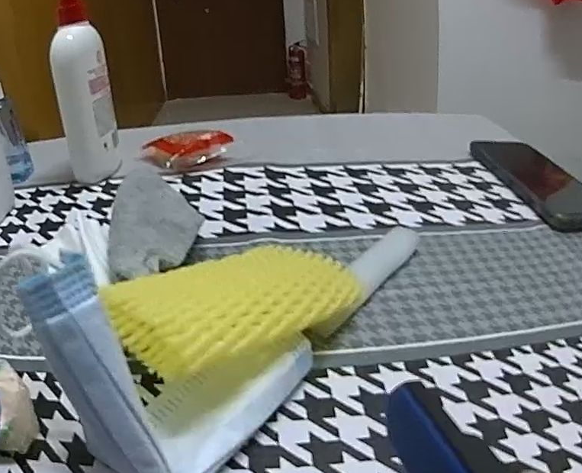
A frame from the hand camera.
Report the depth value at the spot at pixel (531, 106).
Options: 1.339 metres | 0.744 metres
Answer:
1.339 metres
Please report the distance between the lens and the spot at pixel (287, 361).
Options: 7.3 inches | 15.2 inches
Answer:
7.3 inches
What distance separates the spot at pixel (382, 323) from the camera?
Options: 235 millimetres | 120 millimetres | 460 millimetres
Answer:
235 millimetres
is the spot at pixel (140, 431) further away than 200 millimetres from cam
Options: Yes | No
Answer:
No
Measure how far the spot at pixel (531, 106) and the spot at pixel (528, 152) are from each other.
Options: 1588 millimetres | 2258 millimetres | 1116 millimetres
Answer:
1116 millimetres
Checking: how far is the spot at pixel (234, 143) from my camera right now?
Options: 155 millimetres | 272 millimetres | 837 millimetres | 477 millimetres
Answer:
477 millimetres
